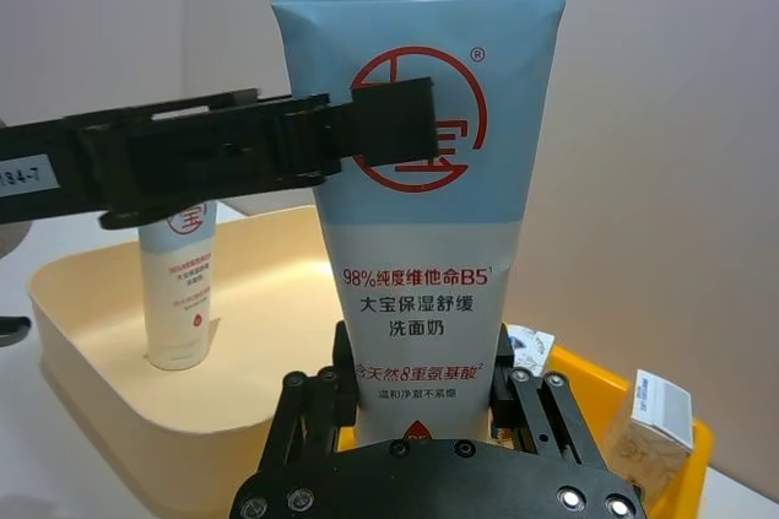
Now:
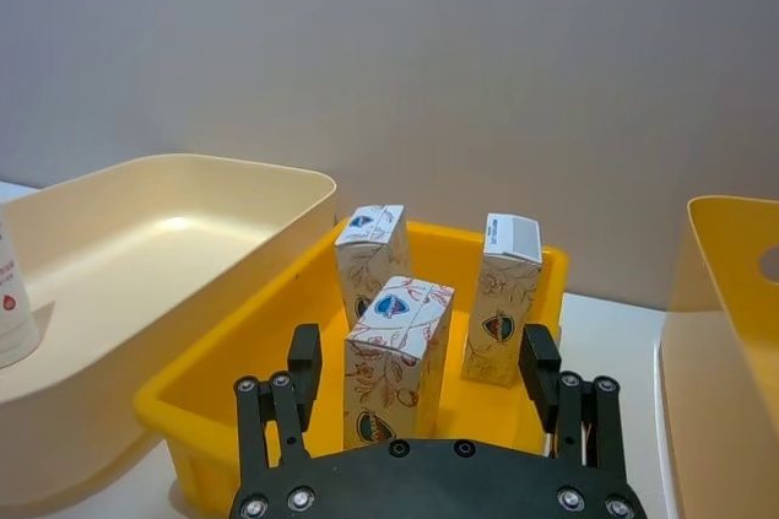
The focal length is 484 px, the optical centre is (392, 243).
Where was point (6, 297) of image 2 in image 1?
[197, 315]
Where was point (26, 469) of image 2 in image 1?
[196, 486]
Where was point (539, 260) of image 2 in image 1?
[689, 444]
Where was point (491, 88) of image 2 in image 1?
[665, 238]
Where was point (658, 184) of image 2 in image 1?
out of view
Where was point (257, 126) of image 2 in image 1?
hidden
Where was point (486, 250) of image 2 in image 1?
[634, 416]
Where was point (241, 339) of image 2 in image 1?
hidden
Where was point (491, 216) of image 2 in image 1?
[641, 374]
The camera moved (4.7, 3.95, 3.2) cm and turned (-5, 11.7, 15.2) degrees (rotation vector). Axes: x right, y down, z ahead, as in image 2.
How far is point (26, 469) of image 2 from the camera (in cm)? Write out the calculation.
Match in image 1: (196, 486)
Lens distortion: small
With the camera's turn undone = (196, 486) rotated by (5, -11.7, -15.2) degrees = (155, 513)
Shift in x = 155 - 26 = 129 px
Pixels from centre = 155 - 392 = -237 px
Depth = (focal length × move right - pixels from centre × move ahead) / shift = (484 × 4.7 - (-237) × 3.2) / 129 = (2274.8 - (-758.4)) / 129 = 3033.2 / 129 = 23.5 cm
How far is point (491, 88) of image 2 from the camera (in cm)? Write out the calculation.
Match in image 1: (665, 238)
Lens distortion: small
With the camera's turn undone = (665, 238) rotated by (5, -11.7, -15.2) degrees = (535, 144)
Shift in y = 144 - 88 = 56 px
Pixels from centre = 144 - 243 = -99 px
Depth = (focal length × move down - pixels from centre × move ahead) / shift = (484 × 3.95 - (-99) × 3.2) / 56 = (1911.8 - (-316.8)) / 56 = 2228.6 / 56 = 39.8 cm
